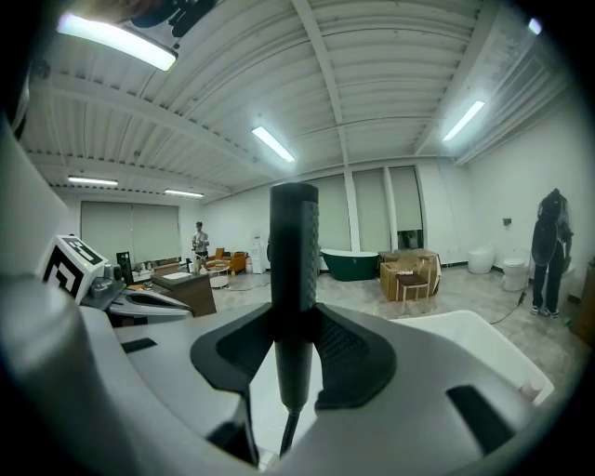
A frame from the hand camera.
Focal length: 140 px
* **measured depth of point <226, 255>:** 485 centimetres
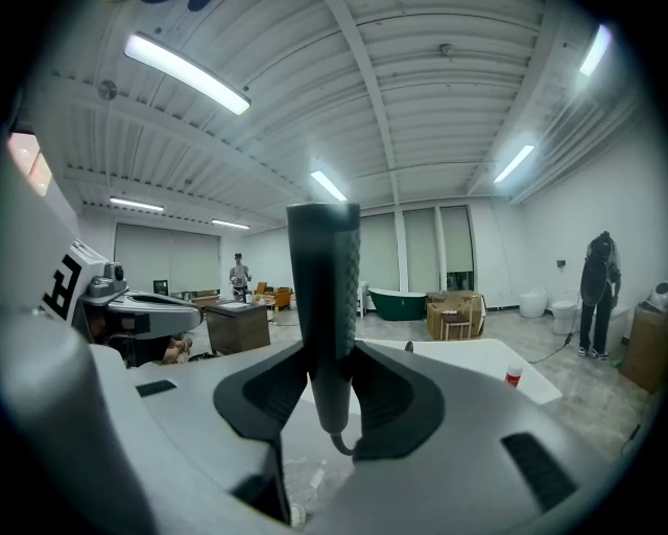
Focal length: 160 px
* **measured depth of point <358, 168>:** 253 centimetres
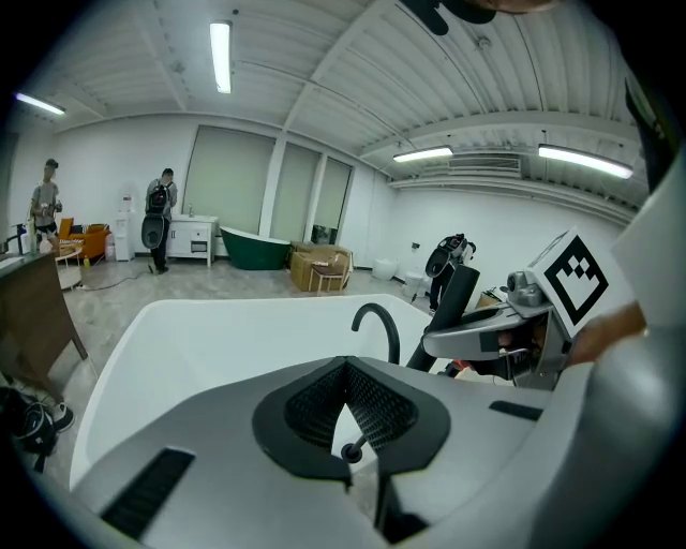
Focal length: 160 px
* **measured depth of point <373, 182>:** 376 centimetres
